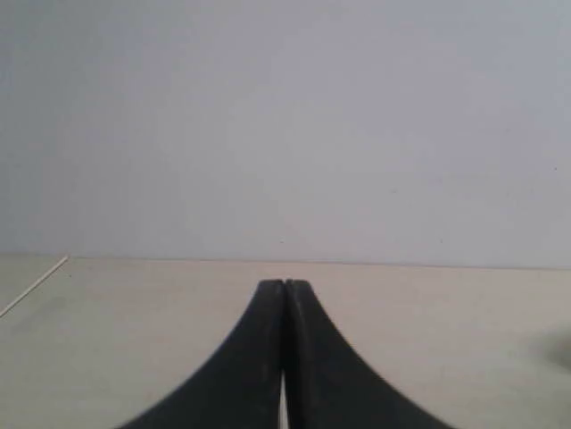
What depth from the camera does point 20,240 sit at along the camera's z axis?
2.359 ft

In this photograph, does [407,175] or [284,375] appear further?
[407,175]

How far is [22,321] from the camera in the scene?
1.797 ft

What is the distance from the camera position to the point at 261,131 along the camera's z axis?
62.7 centimetres

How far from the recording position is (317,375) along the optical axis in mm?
73

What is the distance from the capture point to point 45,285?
2.080ft

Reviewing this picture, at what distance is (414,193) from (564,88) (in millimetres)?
233

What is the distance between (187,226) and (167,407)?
0.644 m

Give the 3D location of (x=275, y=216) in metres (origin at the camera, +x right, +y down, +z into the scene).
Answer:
(-0.013, 0.034, 0.676)

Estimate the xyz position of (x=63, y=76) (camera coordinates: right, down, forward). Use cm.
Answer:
(-30.5, -16.3, 61.4)

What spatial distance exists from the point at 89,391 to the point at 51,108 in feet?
1.307

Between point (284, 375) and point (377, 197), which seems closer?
point (284, 375)

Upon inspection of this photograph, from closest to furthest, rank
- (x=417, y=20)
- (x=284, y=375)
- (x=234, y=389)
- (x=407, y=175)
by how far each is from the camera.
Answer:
(x=234, y=389) < (x=284, y=375) < (x=417, y=20) < (x=407, y=175)

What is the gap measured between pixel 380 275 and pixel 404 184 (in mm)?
142

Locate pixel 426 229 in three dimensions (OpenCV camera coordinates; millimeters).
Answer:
(216, 52, 669)

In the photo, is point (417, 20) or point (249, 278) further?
point (249, 278)

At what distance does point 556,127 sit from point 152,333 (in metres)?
0.589

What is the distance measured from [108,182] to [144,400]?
1.164ft

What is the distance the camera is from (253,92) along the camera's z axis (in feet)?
1.991

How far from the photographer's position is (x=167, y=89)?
0.613m

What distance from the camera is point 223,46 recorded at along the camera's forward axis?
0.586 meters

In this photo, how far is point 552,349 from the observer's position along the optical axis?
0.498 m

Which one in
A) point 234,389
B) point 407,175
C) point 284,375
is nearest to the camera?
point 234,389
